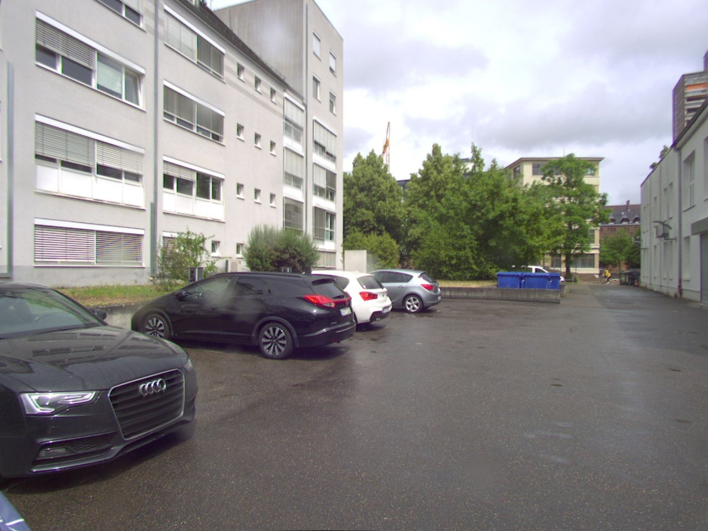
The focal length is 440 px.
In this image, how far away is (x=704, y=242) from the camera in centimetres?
2180

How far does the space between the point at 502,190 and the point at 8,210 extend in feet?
82.7

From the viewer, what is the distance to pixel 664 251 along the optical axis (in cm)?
3046

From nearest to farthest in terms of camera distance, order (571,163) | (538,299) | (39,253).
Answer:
(39,253), (538,299), (571,163)

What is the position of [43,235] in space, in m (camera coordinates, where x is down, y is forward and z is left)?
(-0.91, 13.10, 9.59)

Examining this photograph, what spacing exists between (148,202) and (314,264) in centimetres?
725

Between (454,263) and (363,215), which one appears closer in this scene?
(454,263)

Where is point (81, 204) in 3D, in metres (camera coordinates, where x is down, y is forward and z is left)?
(-1.98, 14.22, 9.10)

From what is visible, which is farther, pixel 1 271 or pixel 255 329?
pixel 1 271

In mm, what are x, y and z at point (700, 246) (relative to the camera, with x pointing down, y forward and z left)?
(-917, 22454, -16770)

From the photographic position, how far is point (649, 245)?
116 feet

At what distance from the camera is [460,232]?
28485 millimetres

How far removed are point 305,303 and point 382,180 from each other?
4127 centimetres

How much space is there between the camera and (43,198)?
42.6 ft

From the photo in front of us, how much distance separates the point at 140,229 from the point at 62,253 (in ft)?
10.6

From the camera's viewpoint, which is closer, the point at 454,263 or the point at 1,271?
the point at 1,271

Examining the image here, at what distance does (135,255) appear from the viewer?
19.6 m

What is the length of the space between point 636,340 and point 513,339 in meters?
2.73

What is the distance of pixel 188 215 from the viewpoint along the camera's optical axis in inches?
767

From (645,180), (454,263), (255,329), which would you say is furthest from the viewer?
(645,180)

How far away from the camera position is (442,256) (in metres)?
27.8

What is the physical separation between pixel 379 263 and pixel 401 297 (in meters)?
15.0

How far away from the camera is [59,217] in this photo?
44.3 ft
